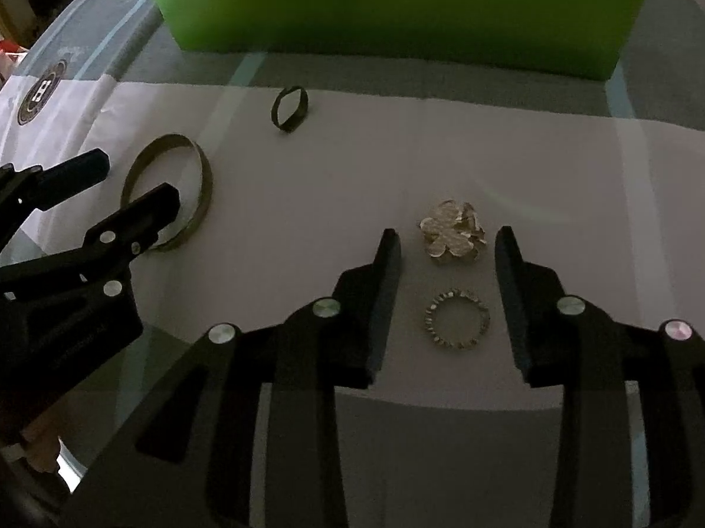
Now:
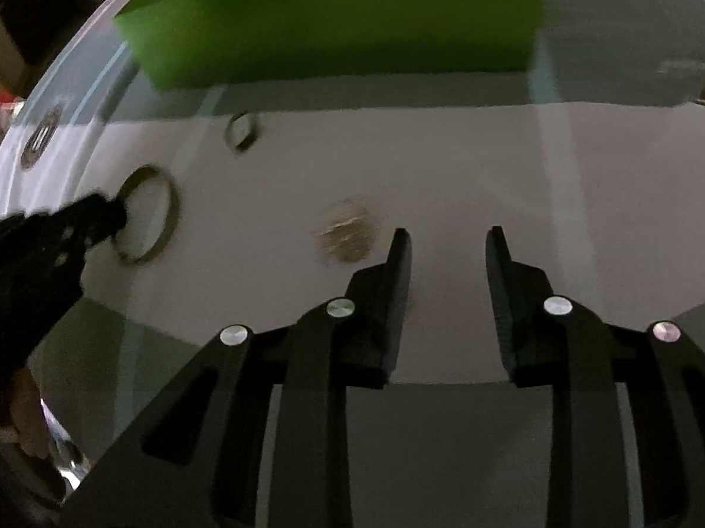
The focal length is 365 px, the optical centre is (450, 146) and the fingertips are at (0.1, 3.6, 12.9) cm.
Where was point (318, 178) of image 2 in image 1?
[382, 172]
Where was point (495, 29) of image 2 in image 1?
[585, 32]
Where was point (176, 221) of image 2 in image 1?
[208, 205]
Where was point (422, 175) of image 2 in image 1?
[498, 180]
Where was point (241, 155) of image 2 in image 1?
[286, 135]
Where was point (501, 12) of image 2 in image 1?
[596, 16]
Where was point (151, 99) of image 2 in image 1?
[174, 60]
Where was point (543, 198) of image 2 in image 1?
[621, 216]
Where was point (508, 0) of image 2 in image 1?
[606, 4]
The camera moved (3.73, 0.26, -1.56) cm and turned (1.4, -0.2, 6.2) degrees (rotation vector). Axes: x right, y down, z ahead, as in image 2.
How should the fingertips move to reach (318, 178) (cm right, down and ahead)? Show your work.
In image 1: (382, 172)
Lens distortion: too large to triangulate
Depth by eye ≈ 16.6 cm
Right of the camera ≈ -6.3 cm
Down from the camera ≈ 1.5 cm
Offset = (right, down, depth) − fingertips = (-6.3, 1.5, 16.6) − (0.1, 3.6, 12.9) = (-6.4, -2.1, 3.7) cm
If I closed now, would that point be between the fingertips? no
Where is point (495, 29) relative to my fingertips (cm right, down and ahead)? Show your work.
In image 1: (585, 32)
Lens distortion: too large to triangulate
Depth by eye ≈ 18.1 cm
Right of the camera ≈ 2.3 cm
Down from the camera ≈ -6.1 cm
Offset = (right, down, depth) − fingertips = (2.3, -6.1, 18.1) − (0.1, 3.6, 12.9) = (2.2, -9.7, 5.2) cm
If I closed now, would that point be between the fingertips? no
